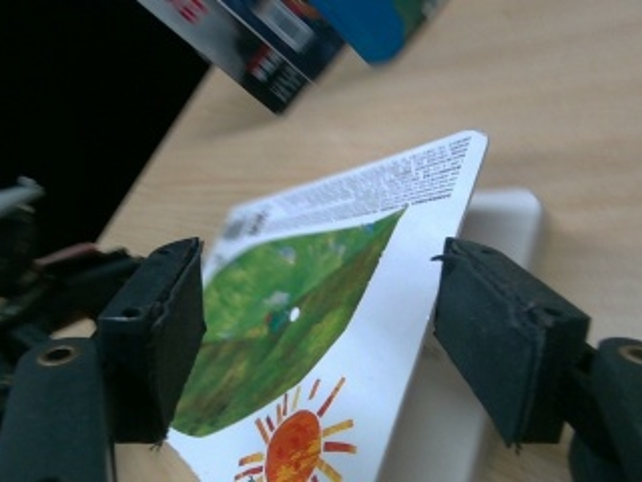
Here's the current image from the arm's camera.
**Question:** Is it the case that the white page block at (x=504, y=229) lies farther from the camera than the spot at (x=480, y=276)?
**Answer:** Yes

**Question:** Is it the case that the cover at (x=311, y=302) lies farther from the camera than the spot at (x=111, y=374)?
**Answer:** Yes

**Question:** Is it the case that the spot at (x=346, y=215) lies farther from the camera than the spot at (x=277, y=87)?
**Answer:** No

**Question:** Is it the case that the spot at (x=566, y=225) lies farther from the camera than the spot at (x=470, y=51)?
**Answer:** No

